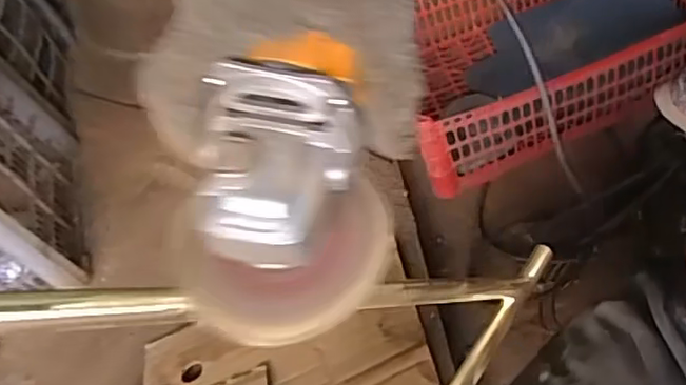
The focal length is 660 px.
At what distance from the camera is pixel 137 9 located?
1349 millimetres

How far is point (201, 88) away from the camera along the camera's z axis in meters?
0.295

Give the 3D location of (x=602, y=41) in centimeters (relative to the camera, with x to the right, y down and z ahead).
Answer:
(39.5, -23.1, 94.2)

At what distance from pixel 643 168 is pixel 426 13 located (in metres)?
0.423

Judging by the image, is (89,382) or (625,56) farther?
(89,382)

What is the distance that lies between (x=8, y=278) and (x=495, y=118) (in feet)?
2.111

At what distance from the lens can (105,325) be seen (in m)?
0.966

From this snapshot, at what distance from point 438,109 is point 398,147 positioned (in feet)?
2.301

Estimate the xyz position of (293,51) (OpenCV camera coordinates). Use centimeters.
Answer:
(-1.9, -6.2, 29.9)

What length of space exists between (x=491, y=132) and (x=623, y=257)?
23.3cm

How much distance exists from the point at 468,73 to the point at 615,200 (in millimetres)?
333

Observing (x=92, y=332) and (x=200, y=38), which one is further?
(x=92, y=332)

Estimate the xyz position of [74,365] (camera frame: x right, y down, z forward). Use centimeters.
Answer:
(-31.8, 21.2, 95.2)

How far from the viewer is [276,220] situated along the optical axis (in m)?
0.292

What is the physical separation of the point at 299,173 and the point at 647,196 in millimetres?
648

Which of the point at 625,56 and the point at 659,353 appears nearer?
the point at 659,353

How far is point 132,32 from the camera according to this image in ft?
4.365

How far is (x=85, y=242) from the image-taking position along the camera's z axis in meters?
1.039

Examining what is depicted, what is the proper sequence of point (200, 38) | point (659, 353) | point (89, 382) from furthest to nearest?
point (89, 382), point (659, 353), point (200, 38)

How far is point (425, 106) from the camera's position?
999 mm

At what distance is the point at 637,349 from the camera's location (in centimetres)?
43.1

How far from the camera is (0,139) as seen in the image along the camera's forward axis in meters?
1.068

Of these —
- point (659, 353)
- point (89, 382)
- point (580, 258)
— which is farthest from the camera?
point (89, 382)
